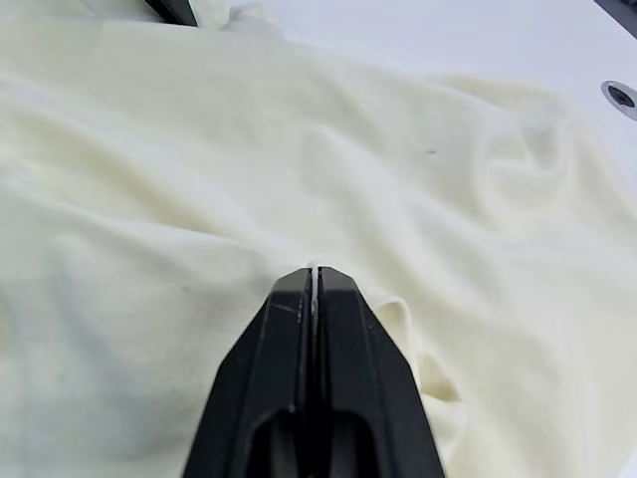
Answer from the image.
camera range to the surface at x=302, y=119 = 17.3 centimeters
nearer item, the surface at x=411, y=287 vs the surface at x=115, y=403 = The surface at x=115, y=403
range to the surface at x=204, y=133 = 15.9 centimeters
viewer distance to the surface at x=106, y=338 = 9.9 centimeters
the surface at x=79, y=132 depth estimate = 13.8 centimeters
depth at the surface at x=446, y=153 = 17.8 centimeters
